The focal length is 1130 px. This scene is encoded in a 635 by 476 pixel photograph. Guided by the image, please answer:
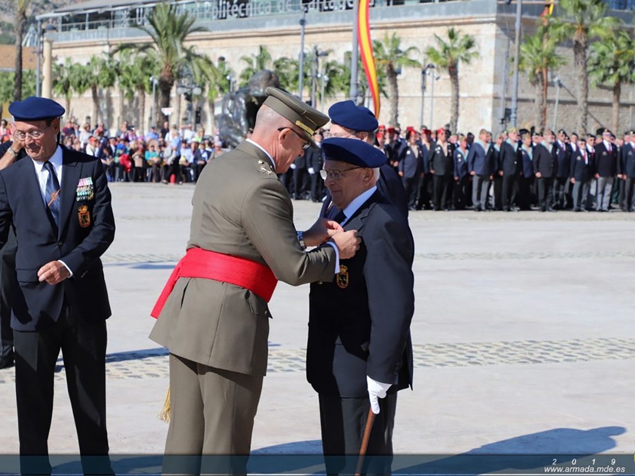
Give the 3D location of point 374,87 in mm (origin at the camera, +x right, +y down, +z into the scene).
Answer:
(1150, -3024, 22786)

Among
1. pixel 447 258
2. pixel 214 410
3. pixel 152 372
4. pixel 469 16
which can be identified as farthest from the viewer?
pixel 469 16

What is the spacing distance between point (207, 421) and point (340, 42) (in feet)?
208

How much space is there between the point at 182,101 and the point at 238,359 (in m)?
74.1

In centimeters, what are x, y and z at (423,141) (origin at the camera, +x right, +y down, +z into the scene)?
(254, -231, 2718)

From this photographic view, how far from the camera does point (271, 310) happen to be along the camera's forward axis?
1154 cm

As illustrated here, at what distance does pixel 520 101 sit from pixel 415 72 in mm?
6417

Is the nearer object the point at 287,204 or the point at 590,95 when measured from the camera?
the point at 287,204

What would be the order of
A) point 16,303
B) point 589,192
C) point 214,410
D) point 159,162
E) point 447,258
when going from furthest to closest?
point 159,162
point 589,192
point 447,258
point 16,303
point 214,410

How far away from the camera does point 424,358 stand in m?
9.33

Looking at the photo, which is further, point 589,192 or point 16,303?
point 589,192

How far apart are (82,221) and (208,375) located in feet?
5.44

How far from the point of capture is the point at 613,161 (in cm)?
2847

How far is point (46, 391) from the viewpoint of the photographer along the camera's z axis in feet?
19.4

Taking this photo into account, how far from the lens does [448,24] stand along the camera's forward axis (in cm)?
6147

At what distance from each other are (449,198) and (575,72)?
3823 cm

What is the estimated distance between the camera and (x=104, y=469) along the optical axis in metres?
5.98

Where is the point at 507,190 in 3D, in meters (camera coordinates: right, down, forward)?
(4.57, -1.15, 27.30)

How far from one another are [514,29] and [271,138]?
5699 cm

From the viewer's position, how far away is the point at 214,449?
15.6 feet

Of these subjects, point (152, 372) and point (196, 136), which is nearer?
point (152, 372)

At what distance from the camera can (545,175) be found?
2749cm

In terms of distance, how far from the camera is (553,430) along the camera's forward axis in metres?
7.24
